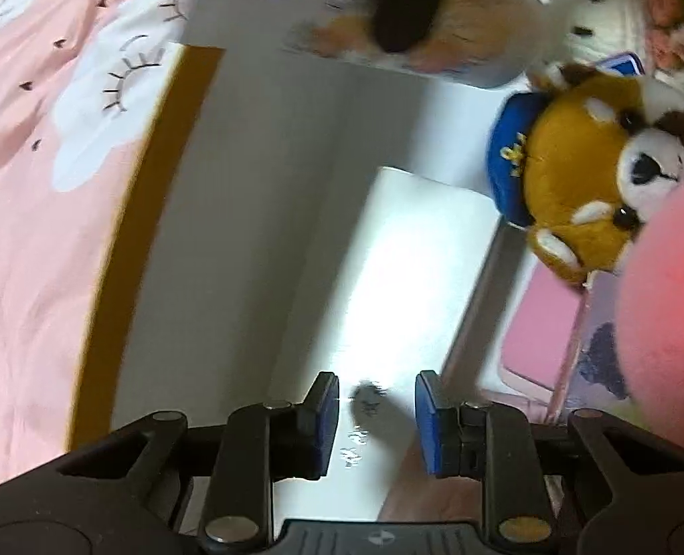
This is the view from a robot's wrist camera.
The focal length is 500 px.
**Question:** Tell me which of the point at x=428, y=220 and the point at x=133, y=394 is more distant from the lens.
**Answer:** the point at x=428, y=220

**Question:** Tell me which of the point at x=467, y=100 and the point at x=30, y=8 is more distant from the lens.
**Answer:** the point at x=30, y=8

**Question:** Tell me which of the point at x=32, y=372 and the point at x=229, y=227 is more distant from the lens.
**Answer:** the point at x=32, y=372

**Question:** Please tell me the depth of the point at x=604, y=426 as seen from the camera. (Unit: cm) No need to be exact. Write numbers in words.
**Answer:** nine centimetres

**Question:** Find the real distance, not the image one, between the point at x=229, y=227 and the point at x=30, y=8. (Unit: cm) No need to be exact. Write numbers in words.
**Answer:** sixty-three centimetres

